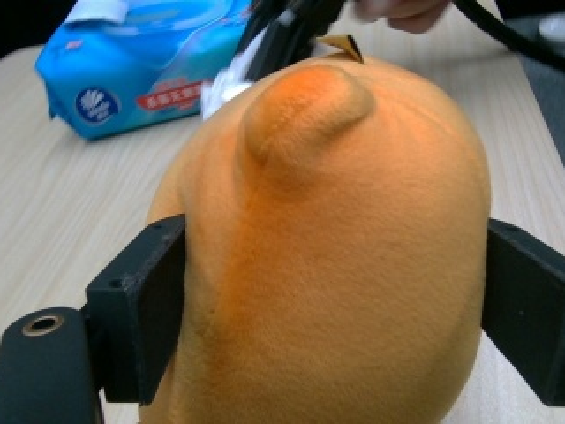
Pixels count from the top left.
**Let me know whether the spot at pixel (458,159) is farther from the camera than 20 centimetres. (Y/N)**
N

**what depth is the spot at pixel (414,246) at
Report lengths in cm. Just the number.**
7.1

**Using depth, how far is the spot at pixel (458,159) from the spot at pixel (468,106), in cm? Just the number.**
19.9

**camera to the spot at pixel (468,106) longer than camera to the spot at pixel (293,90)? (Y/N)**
Y

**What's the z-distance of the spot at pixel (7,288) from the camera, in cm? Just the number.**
23.8

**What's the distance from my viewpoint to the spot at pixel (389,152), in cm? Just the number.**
7.1

